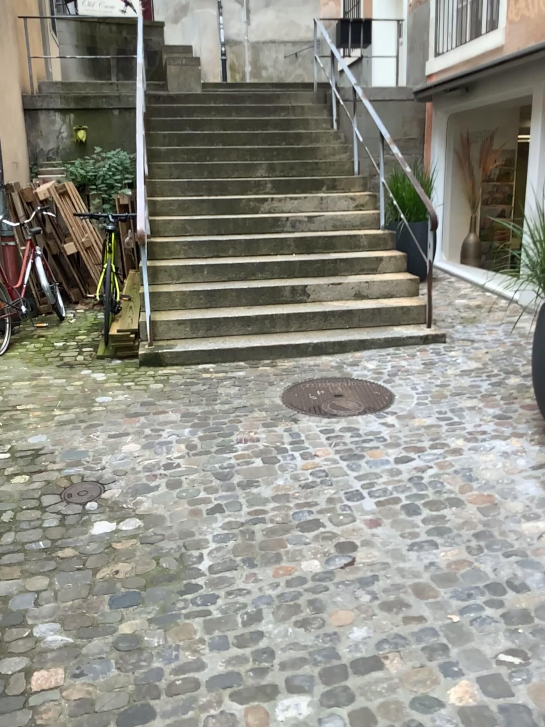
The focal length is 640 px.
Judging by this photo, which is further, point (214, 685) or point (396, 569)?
point (396, 569)

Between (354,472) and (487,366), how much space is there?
69.8 inches

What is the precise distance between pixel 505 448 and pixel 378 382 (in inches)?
45.9

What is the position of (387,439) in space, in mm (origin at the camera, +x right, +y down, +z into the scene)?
(613, 406, 3436)

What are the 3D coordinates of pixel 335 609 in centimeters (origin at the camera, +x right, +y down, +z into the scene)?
(22, 84, 221)

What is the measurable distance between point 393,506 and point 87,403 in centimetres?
209

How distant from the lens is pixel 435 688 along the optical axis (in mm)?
1887

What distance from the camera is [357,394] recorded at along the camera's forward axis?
402cm

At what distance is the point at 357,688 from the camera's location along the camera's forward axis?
6.24ft

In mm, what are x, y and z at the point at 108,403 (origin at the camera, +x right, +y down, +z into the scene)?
(-1016, 246, 3997)

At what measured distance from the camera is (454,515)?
107 inches

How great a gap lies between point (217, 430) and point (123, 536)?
3.49 feet

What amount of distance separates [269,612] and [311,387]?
207 centimetres

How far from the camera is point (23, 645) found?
209 centimetres

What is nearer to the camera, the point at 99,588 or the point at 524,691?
the point at 524,691

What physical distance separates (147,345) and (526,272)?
9.06 feet

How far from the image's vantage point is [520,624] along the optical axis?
2.11 metres

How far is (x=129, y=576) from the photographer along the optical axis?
2.42 metres

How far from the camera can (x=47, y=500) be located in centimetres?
293

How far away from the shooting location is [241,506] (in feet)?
9.39

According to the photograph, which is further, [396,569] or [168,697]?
[396,569]
